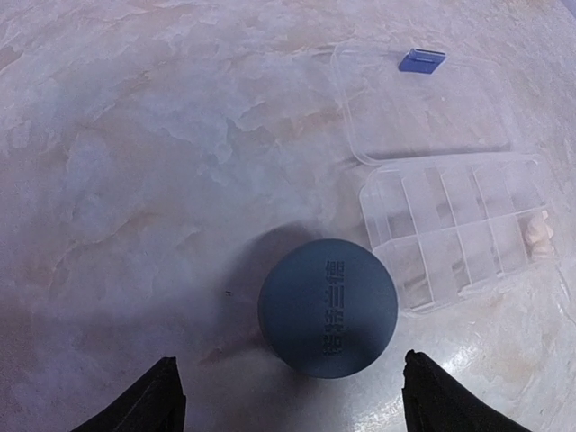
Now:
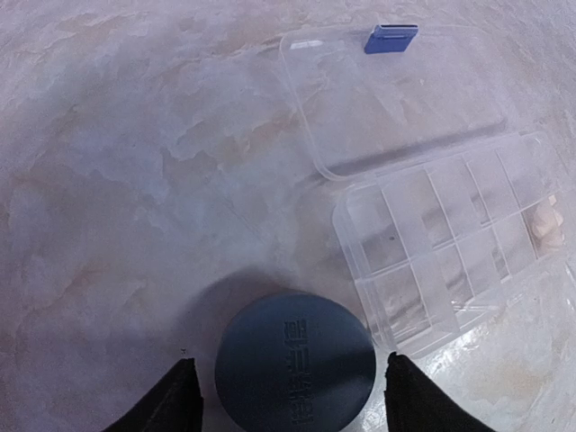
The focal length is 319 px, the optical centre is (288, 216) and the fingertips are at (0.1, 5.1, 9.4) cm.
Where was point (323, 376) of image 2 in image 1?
[354, 314]
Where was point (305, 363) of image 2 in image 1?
[340, 299]
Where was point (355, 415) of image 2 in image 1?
[376, 357]
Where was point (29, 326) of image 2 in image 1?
[72, 260]
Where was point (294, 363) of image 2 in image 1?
[331, 297]
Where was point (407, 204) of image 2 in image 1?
[422, 194]
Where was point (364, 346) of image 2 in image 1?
[389, 293]
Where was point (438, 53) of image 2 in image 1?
[459, 78]
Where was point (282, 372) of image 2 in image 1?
[320, 303]
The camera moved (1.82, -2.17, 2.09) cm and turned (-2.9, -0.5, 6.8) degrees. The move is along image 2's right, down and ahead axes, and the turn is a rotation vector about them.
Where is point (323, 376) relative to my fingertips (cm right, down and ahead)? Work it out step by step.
Match in image 1: (354, 314)
Lens distortion: too large to triangulate
Estimated depth: about 8.9 cm
Right of the camera: about 1.1 cm
Down from the camera: about 4.9 cm
Offset = (right, down, depth) - fingertips = (1.1, 4.9, 8.9) - (0.1, 5.1, 9.4) = (1.0, -0.2, -0.5) cm
Between the fingers? yes
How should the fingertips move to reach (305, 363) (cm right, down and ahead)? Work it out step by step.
Match in image 1: (340, 299)
Lens distortion: too large to triangulate
Estimated depth: about 9.0 cm
Right of the camera: about 0.5 cm
Down from the camera: about 4.5 cm
Offset = (right, down, depth) - fingertips = (0.5, 4.5, 9.0) - (0.1, 5.1, 9.4) = (0.4, -0.6, -0.4) cm
Between the fingers? yes
